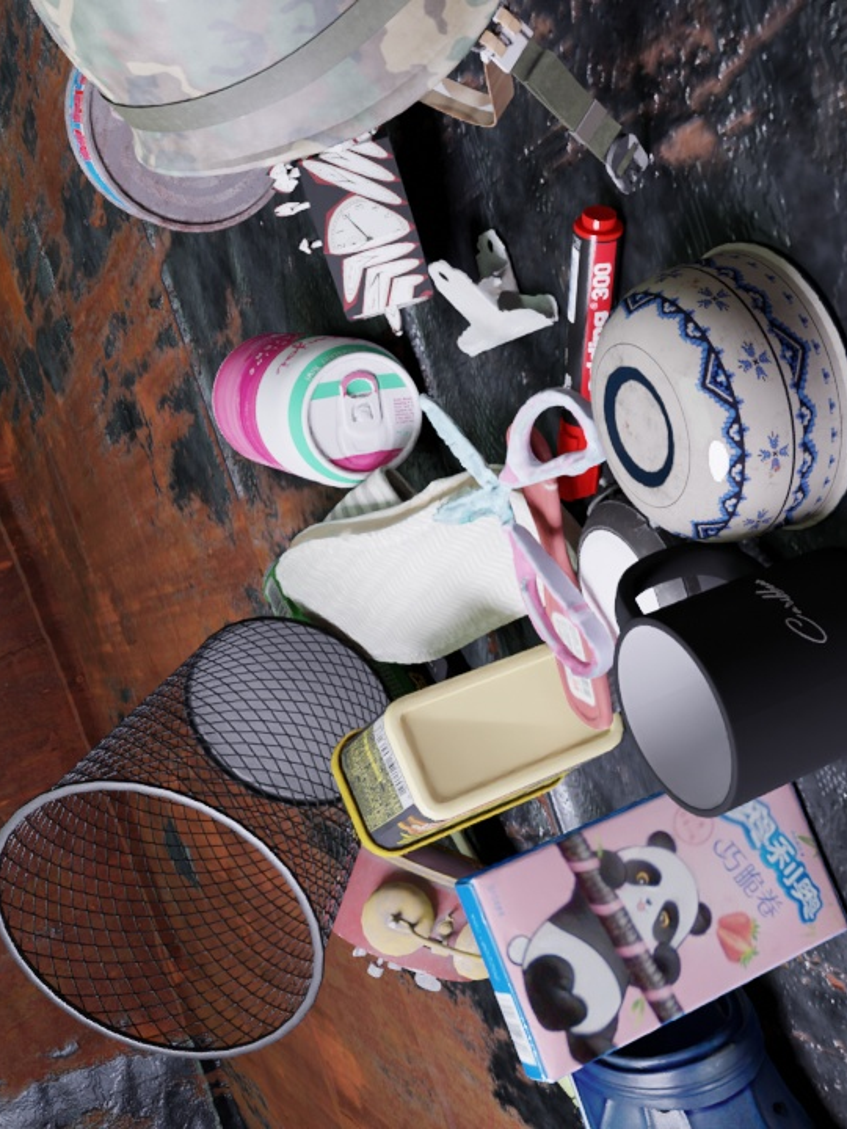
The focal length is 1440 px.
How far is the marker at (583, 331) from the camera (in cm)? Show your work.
Opposite edges: (600, 205), (572, 501)
True span parallel to the image plane ≈ 13.5 cm
Span in pixels = √((600 - 572)² + (501 - 205)²) = 297 px
Depth = focal length × true span / span in pixels = 1440 × 13.5 / 297 = 65.5 cm
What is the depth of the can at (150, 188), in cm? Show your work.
Opposite edges: (65, 91), (272, 199)
True span parallel to the image plane ≈ 14.3 cm
Span in pixels = √((272 - 65)² + (199 - 91)²) = 233 px
Depth = focal length × true span / span in pixels = 1440 × 14.3 / 233 = 88.4 cm
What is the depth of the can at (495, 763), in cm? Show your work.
Opposite edges: (359, 838), (622, 725)
True span parallel to the image plane ≈ 15.4 cm
Span in pixels = √((622 - 359)² + (838 - 725)²) = 286 px
Depth = focal length × true span / span in pixels = 1440 × 15.4 / 286 = 77.5 cm
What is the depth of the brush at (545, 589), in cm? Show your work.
Opposite edges: (522, 488), (607, 728)
True span parallel to the image plane ≈ 12.4 cm
Span in pixels = √((607 - 522)² + (728 - 488)²) = 255 px
Depth = focal length × true span / span in pixels = 1440 × 12.4 / 255 = 70.0 cm
